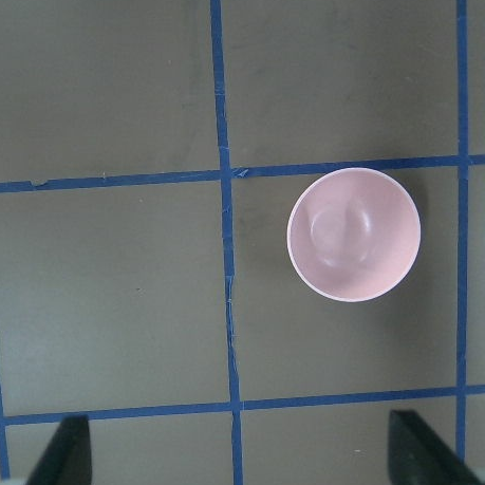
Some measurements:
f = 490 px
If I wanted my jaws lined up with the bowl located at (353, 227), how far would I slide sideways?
5.4 in right to line up with the bowl located at (353, 227).

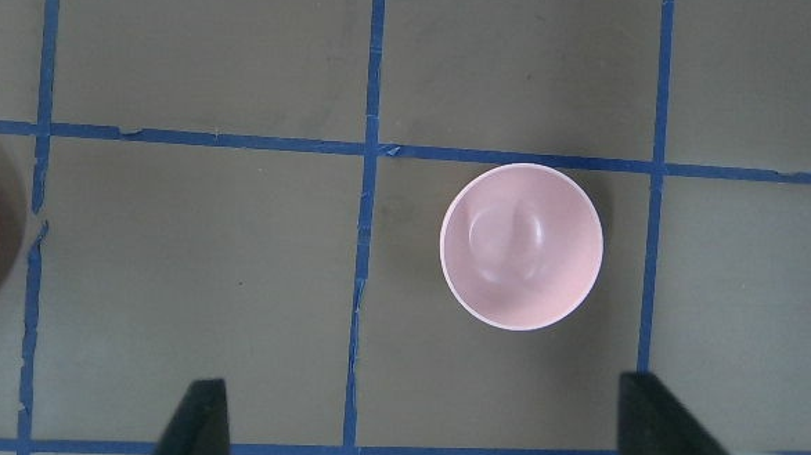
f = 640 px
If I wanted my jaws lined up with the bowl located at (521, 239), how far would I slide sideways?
4.1 in right to line up with the bowl located at (521, 239).

